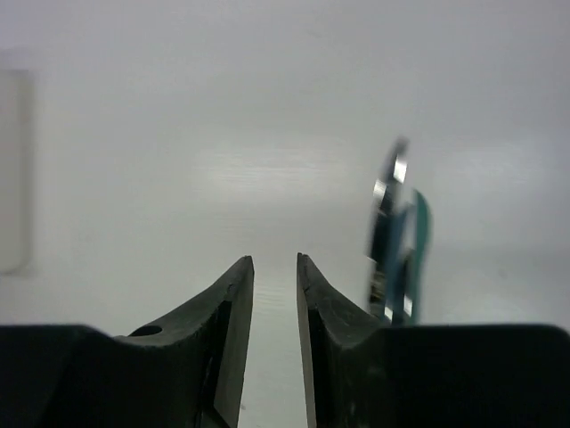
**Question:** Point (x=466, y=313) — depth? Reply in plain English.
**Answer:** From the viewpoint of this photo, point (x=466, y=313) is 0.306 m away.

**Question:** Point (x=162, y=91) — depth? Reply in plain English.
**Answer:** From the viewpoint of this photo, point (x=162, y=91) is 0.403 m away.

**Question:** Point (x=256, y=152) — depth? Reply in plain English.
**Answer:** From the viewpoint of this photo, point (x=256, y=152) is 0.366 m away.

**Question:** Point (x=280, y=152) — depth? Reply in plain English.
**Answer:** From the viewpoint of this photo, point (x=280, y=152) is 0.357 m away.

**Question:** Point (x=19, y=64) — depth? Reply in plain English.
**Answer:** From the viewpoint of this photo, point (x=19, y=64) is 0.474 m away.

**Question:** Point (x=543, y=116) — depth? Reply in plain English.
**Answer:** From the viewpoint of this photo, point (x=543, y=116) is 0.276 m away.

